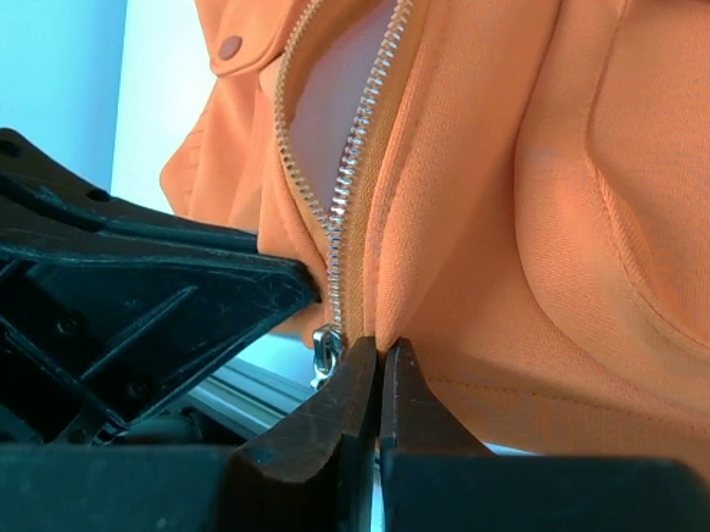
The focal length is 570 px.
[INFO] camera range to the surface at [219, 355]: 18.5 centimeters.
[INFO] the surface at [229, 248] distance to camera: 18.2 centimeters.
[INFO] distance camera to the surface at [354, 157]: 13.5 centimeters.
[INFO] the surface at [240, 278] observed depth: 17.3 centimeters.
